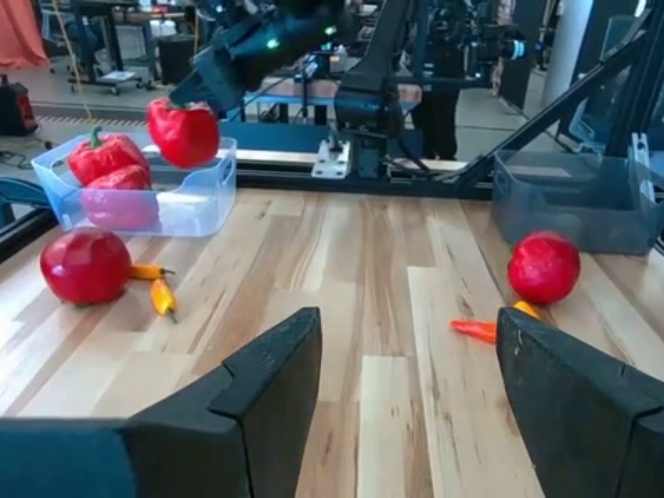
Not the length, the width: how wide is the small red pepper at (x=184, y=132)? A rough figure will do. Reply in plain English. The width of the small red pepper at (x=184, y=132) is 3 in.
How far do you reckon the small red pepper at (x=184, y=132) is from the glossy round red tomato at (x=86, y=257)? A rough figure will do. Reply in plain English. The small red pepper at (x=184, y=132) and the glossy round red tomato at (x=86, y=257) are 7 in apart.
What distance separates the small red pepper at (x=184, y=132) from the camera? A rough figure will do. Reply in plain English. The picture puts the small red pepper at (x=184, y=132) at a depth of 19 in.
